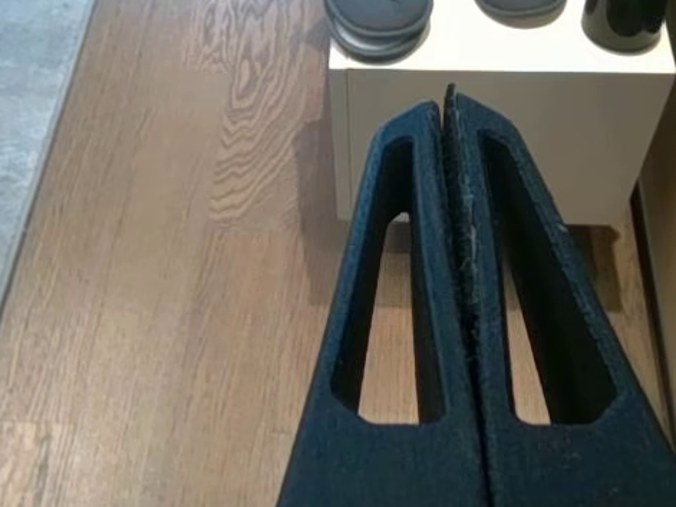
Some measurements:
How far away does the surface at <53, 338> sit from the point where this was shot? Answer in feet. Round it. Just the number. 4
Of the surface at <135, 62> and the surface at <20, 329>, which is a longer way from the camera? surface at <135, 62>
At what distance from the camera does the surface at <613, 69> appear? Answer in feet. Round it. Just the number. 3
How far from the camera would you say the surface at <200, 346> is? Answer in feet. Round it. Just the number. 4
